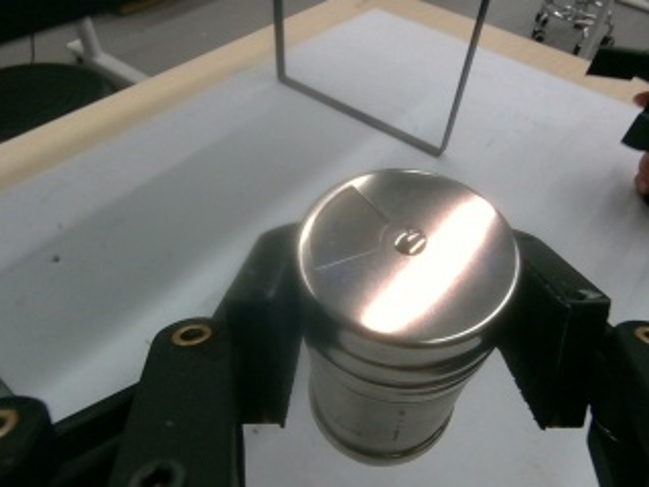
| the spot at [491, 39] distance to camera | 59 cm |
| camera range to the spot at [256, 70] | 49 cm |
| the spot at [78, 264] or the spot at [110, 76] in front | the spot at [78, 264] |
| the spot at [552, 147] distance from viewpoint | 42 cm |
